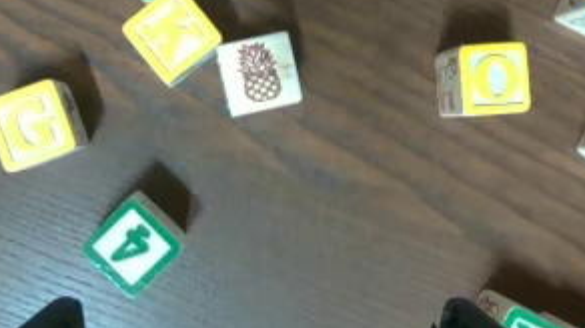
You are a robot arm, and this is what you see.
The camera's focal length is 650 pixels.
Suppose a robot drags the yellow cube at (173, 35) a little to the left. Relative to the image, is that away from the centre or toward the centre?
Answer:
away from the centre
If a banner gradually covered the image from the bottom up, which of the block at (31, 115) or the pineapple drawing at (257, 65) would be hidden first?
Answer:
the block
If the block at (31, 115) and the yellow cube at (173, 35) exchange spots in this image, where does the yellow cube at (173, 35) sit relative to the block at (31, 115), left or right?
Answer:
left
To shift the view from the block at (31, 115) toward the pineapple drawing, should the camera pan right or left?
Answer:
right
